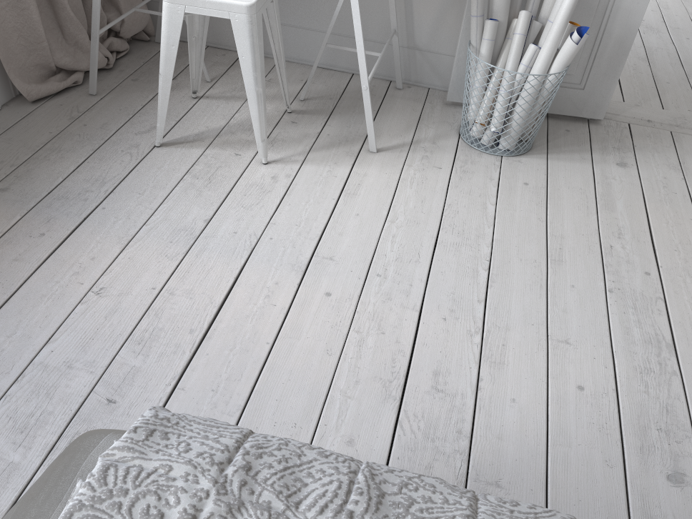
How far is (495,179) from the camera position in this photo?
2.29 m

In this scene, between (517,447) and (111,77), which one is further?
(111,77)

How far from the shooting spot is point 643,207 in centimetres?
224

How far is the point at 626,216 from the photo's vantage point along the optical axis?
2185 millimetres

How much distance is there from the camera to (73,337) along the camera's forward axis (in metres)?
1.57

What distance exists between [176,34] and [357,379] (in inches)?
49.1

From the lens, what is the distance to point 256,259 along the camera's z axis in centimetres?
185

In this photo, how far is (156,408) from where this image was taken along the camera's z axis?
2.62 feet

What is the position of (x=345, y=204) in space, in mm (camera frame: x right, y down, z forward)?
(-1, -180, 2092)

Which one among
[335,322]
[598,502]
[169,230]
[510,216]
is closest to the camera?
[598,502]

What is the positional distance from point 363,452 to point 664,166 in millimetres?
1798

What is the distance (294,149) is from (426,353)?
1.03 metres

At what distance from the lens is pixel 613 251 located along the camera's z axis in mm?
2025

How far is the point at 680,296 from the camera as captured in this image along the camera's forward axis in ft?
6.21

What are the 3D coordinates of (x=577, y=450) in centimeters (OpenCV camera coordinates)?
(53, 44, 145)

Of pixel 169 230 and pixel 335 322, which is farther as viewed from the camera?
pixel 169 230

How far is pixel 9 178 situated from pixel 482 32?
66.6 inches

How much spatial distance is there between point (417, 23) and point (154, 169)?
4.18 ft

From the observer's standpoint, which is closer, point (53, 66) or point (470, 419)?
point (470, 419)

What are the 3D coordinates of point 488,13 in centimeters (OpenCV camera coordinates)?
(52, -89, 230)

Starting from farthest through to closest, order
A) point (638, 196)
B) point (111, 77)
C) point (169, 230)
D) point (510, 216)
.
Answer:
1. point (111, 77)
2. point (638, 196)
3. point (510, 216)
4. point (169, 230)

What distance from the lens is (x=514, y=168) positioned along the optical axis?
2359 mm

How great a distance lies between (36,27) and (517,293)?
1.92 meters
